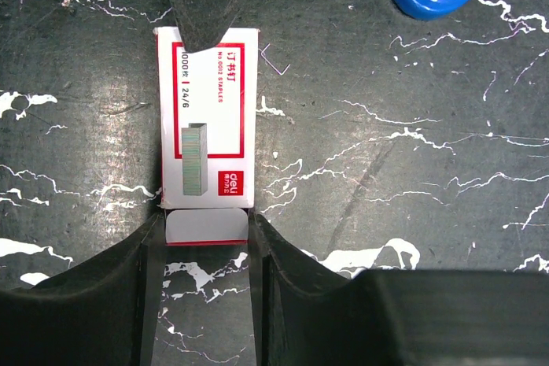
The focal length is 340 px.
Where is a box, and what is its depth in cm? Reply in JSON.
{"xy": [206, 78], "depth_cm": 12.8}
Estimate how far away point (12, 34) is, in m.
0.133
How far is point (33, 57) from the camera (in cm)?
13.5
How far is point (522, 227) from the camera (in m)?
0.168
